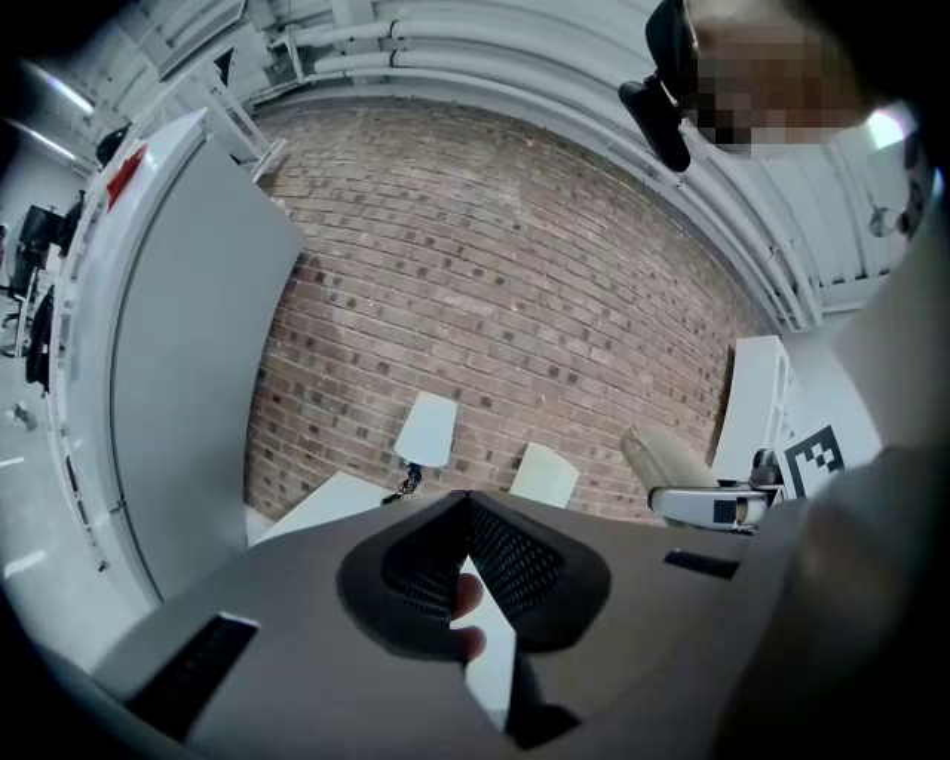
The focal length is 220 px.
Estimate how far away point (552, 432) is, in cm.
78.4
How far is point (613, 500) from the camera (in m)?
0.825
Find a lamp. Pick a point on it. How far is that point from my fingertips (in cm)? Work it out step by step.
Where the fingertips would meet: pixel (488, 483), depth ≈ 11.0 cm
Lamp: pixel (429, 432), depth ≈ 57.5 cm
Ahead = object depth − fingertip depth = 57.5 − 11.0 = 46.5 cm
Right of the fingertips ≈ -12.3 cm
Down from the fingertips ≈ 8.5 cm
Distance = √(ahead² + right² + down²) = √(46.5² + (-12.3)² + 8.5²) = 48.8 cm
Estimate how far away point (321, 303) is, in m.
0.693
